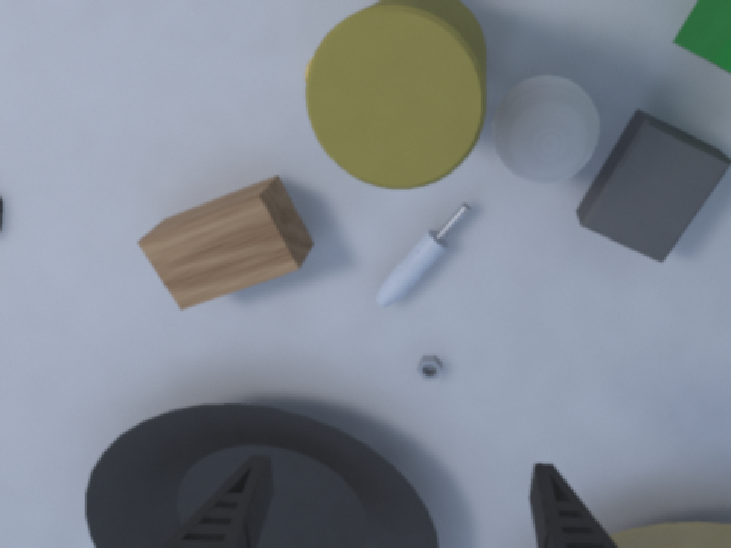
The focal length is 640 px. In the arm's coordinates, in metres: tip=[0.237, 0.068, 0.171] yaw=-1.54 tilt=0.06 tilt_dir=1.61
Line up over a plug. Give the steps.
Plug: pixel (418, 261)
Spot straight below the gripper: (437, 258)
Offset right in the image ≈ -0.008 m
Offset up in the image ≈ 0.000 m
Image right, in the arm's axes = (cos(yaw), sin(yaw)) = (cos(-1.54), sin(-1.54)) = (0.031, -1.000)
Image up, in the arm's axes = (-sin(yaw), cos(yaw)) = (1.000, 0.031)
Move = offset right × image right + offset up × image up = -0.008 × (0.031, -1.000) + 0.000 × (1.000, 0.031) = (0.000, 0.008) m
Goal = tip + move = (0.237, 0.068) + (0.000, 0.008) = (0.237, 0.076) m
Distance to move = √(0.000² + 0.008²) = 0.008 m
Already lined up (within 0.02 m)? 0.008 < 0.02, so yes
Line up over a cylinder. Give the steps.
Cylinder: pixel (399, 92)
Spot straight below the gripper: (437, 258)
Offset right in the image ≈ -0.008 m
Offset up in the image ≈ 0.079 m
Image right, in the arm's axes = (cos(yaw), sin(yaw)) = (cos(-1.54), sin(-1.54)) = (0.031, -1.000)
Image up, in the arm's axes = (-sin(yaw), cos(yaw)) = (1.000, 0.031)
Move = offset right × image right + offset up × image up = -0.008 × (0.031, -1.000) + 0.079 × (1.000, 0.031) = (0.079, 0.010) m
Goal = tip + move = (0.237, 0.068) + (0.079, 0.010) = (0.316, 0.078) m
Distance to move = √(0.079² + 0.010²) = 0.080 m
Already lined up (within 0.02 m)? 0.080 ≥ 0.02, so no
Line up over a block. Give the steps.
Block: pixel (229, 244)
Spot straight below the gripper: (437, 258)
Offset right in the image ≈ -0.077 m
Offset up in the image ≈ 0.009 m
Image right, in the arm's axes = (cos(yaw), sin(yaw)) = (cos(-1.54), sin(-1.54)) = (0.031, -1.000)
Image up, in the arm's axes = (-sin(yaw), cos(yaw)) = (1.000, 0.031)
Move = offset right × image right + offset up × image up = -0.077 × (0.031, -1.000) + 0.009 × (1.000, 0.031) = (0.007, 0.077) m
Goal = tip + move = (0.237, 0.068) + (0.007, 0.077) = (0.244, 0.145) m
Distance to move = √(0.007² + 0.077²) = 0.077 m
Already lined up (within 0.02 m)? 0.077 ≥ 0.02, so no
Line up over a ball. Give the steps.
Ball: pixel (545, 130)
Spot straight below the gripper: (437, 258)
Offset right in the image ≈ 0.034 m
Offset up in the image ≈ 0.061 m
Image right, in the arm's axes = (cos(yaw), sin(yaw)) = (cos(-1.54), sin(-1.54)) = (0.031, -1.000)
Image up, in the arm's axes = (-sin(yaw), cos(yaw)) = (1.000, 0.031)
Move = offset right × image right + offset up × image up = 0.034 × (0.031, -1.000) + 0.061 × (1.000, 0.031) = (0.062, -0.032) m
Goal = tip + move = (0.237, 0.068) + (0.062, -0.032) = (0.299, 0.036) m
Distance to move = √(0.062² + (-0.032)²) = 0.070 m
Already lined up (within 0.02 m)? 0.070 ≥ 0.02, so no
